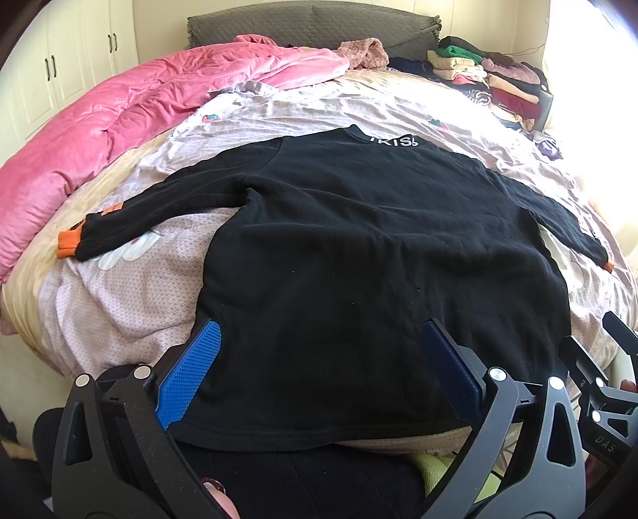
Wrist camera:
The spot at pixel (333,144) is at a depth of 358 mm.
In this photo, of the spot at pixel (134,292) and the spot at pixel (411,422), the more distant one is the spot at pixel (134,292).
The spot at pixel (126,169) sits 389 mm from the camera.
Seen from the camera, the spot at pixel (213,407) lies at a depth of 144 mm.
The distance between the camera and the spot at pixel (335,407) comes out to 156 mm.
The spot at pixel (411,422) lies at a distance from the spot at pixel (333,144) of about 371 mm.
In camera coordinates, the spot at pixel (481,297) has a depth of 197 mm.
